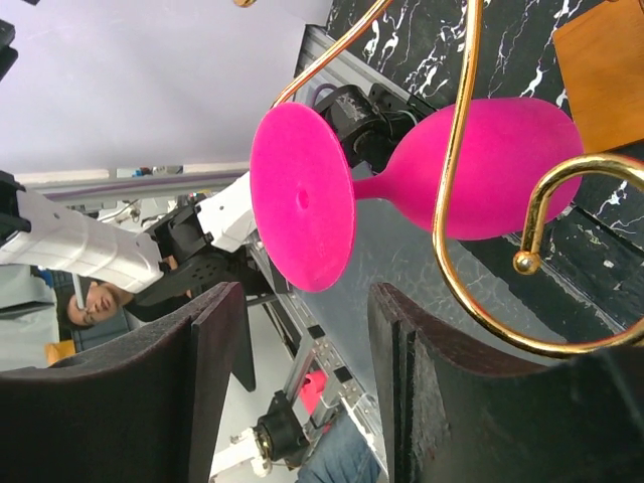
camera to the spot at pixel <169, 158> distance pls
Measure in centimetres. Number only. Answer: 73.2
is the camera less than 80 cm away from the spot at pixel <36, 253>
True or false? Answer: True
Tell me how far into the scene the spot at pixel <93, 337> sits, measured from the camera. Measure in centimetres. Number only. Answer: 228.9
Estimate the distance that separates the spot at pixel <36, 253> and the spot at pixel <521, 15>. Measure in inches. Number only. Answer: 21.0
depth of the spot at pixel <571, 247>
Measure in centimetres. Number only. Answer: 39.8
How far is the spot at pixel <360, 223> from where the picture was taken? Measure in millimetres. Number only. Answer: 671
